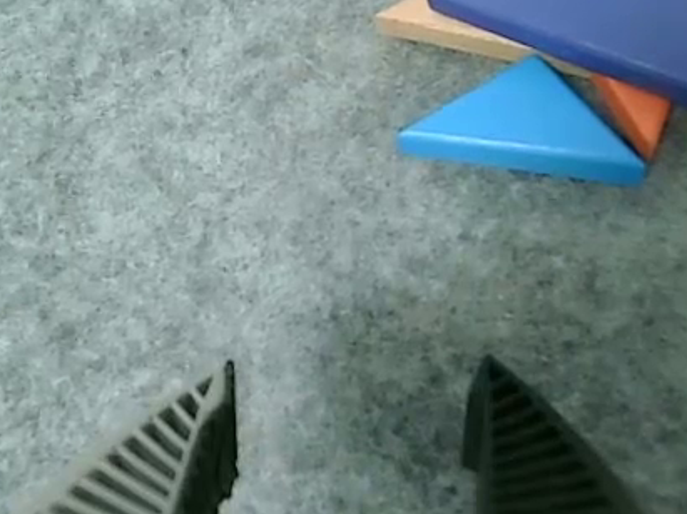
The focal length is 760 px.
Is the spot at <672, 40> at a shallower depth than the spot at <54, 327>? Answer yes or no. Yes
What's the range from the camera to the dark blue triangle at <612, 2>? Roughly 137 millimeters.
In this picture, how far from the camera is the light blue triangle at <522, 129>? Roughly 142 millimeters from the viewpoint.
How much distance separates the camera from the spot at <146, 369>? Around 158 millimeters.
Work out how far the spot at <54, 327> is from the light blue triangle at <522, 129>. Around 107 millimeters.
